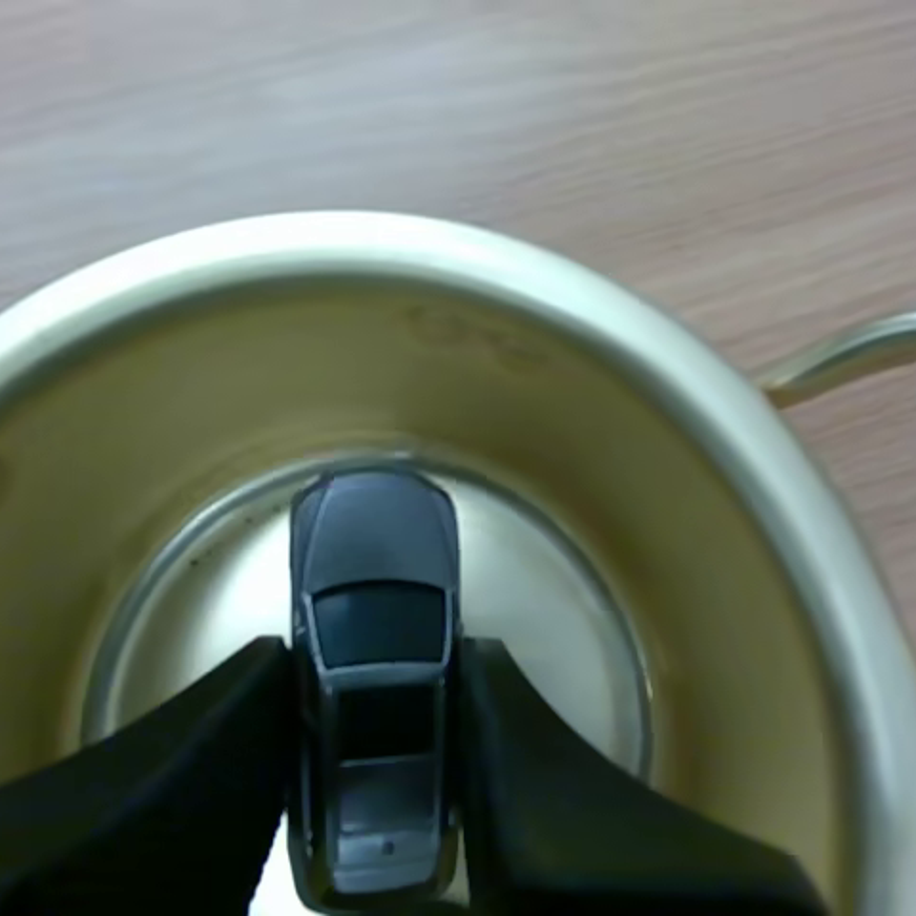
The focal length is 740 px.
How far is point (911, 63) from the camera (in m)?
0.214
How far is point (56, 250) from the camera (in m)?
0.200
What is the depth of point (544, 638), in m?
0.165
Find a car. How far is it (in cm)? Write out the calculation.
Location: (373, 529)
Opposite edges: (301, 687), (455, 688)
Size in the image = √((455 − 301)² + (688 − 687)²) = 154 px
Real size ≈ 2.2 cm
Depth = focal length × real size ÷ size in the image = 740 × 2.2 ÷ 154 = 10.6 cm
